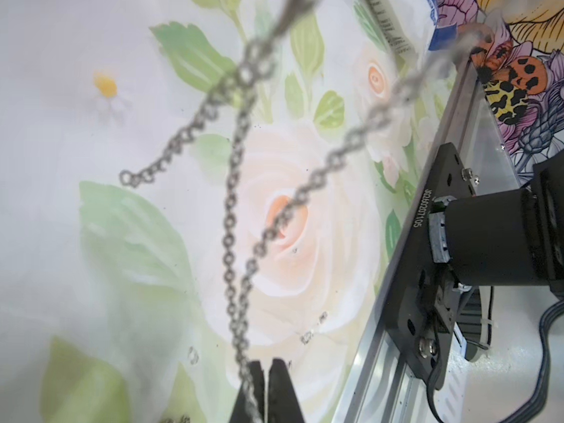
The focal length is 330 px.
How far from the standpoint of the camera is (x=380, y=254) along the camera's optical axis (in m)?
0.223

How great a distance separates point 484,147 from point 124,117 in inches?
17.40

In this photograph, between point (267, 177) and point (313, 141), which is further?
point (313, 141)

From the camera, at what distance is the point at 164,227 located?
123mm

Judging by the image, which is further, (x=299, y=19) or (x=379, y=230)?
(x=379, y=230)

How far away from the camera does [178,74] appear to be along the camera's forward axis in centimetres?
13.6

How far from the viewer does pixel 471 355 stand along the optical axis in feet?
0.982

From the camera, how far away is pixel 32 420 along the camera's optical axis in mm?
90

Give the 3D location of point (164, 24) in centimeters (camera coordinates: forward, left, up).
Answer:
(13.4, 4.9, 7.3)

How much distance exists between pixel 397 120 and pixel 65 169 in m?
0.240

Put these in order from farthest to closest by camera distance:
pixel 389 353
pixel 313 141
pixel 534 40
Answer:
1. pixel 534 40
2. pixel 389 353
3. pixel 313 141

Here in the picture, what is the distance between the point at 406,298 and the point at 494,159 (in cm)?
32.0

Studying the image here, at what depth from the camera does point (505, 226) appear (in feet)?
0.727

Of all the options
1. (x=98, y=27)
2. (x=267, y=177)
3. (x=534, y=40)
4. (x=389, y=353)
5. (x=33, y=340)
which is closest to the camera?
(x=33, y=340)

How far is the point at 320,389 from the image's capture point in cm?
16.7

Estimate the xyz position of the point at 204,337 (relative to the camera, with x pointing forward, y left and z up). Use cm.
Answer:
(12.8, 2.9, -4.4)

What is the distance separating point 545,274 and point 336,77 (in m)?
0.170

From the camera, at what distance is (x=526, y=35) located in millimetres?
420

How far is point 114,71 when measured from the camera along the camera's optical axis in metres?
0.117

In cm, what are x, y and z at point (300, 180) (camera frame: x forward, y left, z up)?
(17.9, -0.9, 1.6)

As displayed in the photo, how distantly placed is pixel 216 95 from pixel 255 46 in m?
0.043

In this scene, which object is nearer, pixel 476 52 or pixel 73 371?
pixel 73 371

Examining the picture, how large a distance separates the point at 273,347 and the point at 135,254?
7.2 cm
